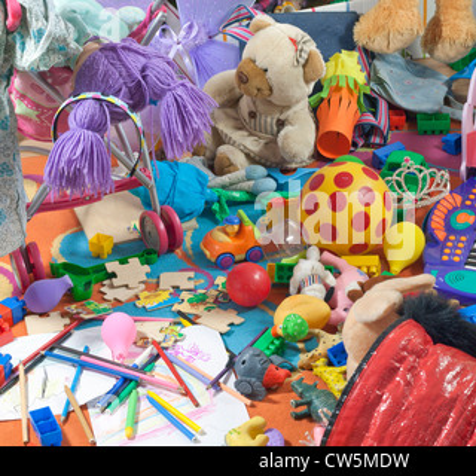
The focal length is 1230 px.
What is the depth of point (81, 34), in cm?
183.0
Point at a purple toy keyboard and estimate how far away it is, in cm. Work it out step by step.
Position in the image: (467, 243)
Edges: (461, 304), (473, 179)
Size in the image = sqrt((473 - 461)^2 + (304 - 179)^2) = 126 px
Actual size ≈ 20.5 cm
Depth = focal length * actual size / size in the image = 1230 * 20.5 / 126 = 200.1 cm
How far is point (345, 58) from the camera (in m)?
2.396
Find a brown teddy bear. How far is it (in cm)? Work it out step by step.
Position in the image: (265, 101)
Edges: (243, 168), (292, 26)
Size in the image = sqrt((292 - 243)^2 + (168 - 26)^2) = 150 px
Actual size ≈ 27.8 cm
Depth = focal length * actual size / size in the image = 1230 * 27.8 / 150 = 228.0 cm
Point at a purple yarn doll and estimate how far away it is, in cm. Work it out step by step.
Position in the image: (137, 92)
Edges: (45, 173), (176, 75)
Size in the image = sqrt((176 - 45)^2 + (173 - 75)^2) = 164 px
Actual size ≈ 24.1 cm
Depth = focal length * actual size / size in the image = 1230 * 24.1 / 164 = 180.8 cm
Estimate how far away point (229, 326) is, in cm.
185.8
